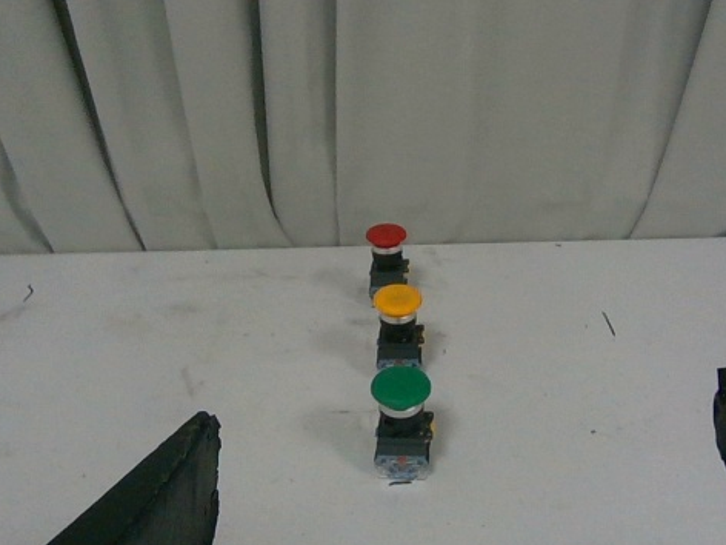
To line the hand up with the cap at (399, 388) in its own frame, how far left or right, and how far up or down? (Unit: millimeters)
6 millimeters left and 185 millimeters down
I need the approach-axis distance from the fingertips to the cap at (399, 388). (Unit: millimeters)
224 millimeters
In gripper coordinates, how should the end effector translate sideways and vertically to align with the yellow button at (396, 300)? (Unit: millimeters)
8 millimeters left and 183 millimeters down
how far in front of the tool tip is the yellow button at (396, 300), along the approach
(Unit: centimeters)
32.4 centimeters
